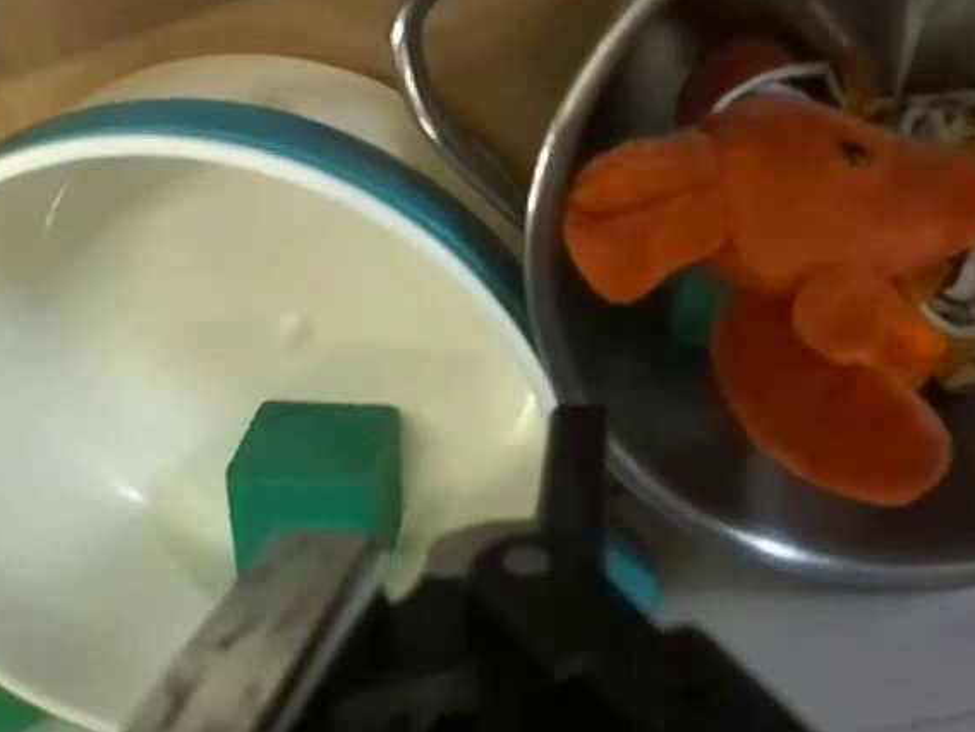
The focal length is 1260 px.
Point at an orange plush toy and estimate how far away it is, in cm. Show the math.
Pixel: (821, 208)
Edges: (564, 224), (938, 330)
Size in pixels = sqrt((938 - 564)**2 + (330 - 224)**2) = 389 px
Physical size ~ 6.0 cm
Depth = focal length * physical size / size in pixels = 1260 * 6.0 / 389 = 19.4 cm
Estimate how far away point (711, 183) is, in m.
0.19
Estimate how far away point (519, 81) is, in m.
0.23
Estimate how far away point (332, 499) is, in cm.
24.6
